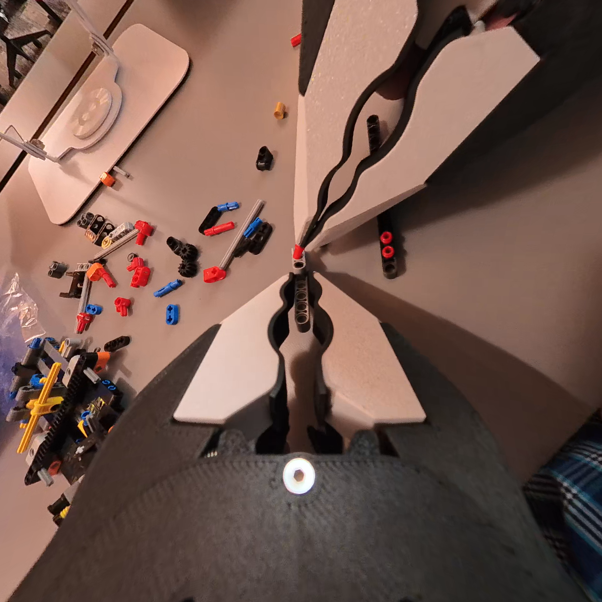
<question>Estimate how far from the lens the spot at pixel 80,141 is.</question>
<answer>about 27.9 cm</answer>
<question>depth of the spot at pixel 36,459</question>
<answer>about 18.1 cm</answer>
<question>The spot at pixel 136,101 vs the spot at pixel 353,76: how much deeper into the scene is the first?</question>
<answer>about 17.9 cm</answer>
<question>Which one's further back, the spot at pixel 396,218 or the spot at pixel 326,179?</question>
<answer>the spot at pixel 396,218</answer>
<question>How far does the spot at pixel 313,120 lie from the point of view of this shot?</question>
<answer>about 9.6 cm</answer>
<question>What distance is there between the spot at pixel 80,141 and the spot at pixel 313,120?</question>
<answer>about 32.7 cm</answer>
<question>Find the distance between the spot at pixel 353,76 and the spot at pixel 326,179.</question>
<answer>about 3.4 cm</answer>
